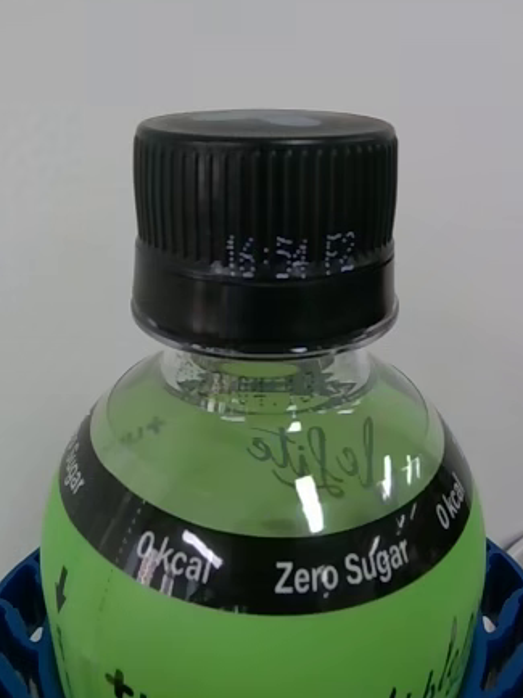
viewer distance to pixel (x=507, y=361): 28.6 centimeters
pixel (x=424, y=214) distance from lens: 23.9 centimeters
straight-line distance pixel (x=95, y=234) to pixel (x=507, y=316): 18.0 centimeters
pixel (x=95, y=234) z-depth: 19.3 centimeters
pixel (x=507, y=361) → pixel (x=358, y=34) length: 15.8 centimeters
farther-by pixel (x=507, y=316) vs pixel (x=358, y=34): 6.9 centimeters
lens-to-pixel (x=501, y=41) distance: 22.8 centimeters
